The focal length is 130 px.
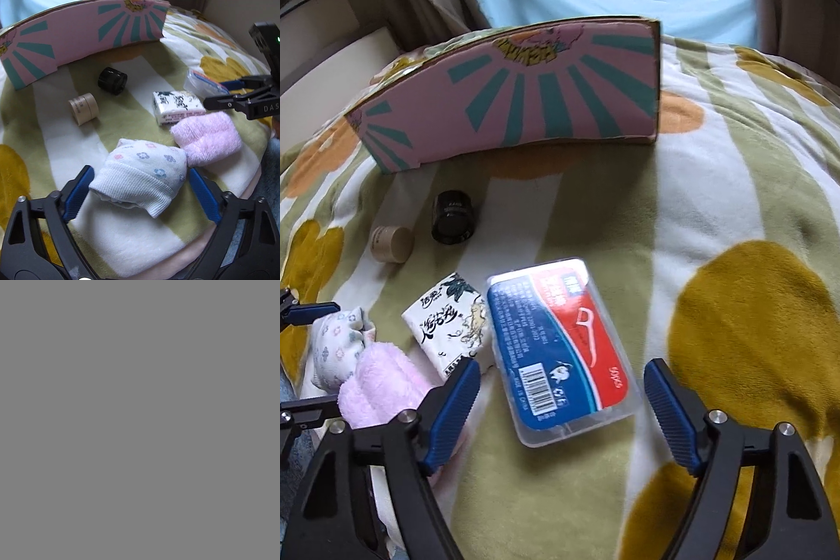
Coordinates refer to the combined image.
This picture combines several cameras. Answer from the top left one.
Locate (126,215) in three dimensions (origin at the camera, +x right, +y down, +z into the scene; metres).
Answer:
(-0.012, 0.068, 0.105)

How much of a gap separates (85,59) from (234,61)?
0.40 meters

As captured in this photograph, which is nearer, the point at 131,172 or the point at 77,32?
the point at 131,172

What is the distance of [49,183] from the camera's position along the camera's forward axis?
10.9 centimetres

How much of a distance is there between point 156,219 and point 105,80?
0.587ft

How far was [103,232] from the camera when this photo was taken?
0.09m

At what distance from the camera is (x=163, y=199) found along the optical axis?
0.09 meters

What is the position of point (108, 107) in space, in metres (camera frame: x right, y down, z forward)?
(-0.042, -0.043, 0.171)

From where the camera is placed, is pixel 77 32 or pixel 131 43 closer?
pixel 77 32

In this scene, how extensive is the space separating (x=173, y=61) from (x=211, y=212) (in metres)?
0.26

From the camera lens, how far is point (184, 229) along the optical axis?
0.10 meters

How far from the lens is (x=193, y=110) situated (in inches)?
5.89

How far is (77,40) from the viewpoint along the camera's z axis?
0.461 ft

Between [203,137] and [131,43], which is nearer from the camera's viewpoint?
[203,137]

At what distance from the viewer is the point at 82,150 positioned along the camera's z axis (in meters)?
0.14

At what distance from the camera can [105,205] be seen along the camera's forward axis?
0.11m

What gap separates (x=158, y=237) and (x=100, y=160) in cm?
9.6
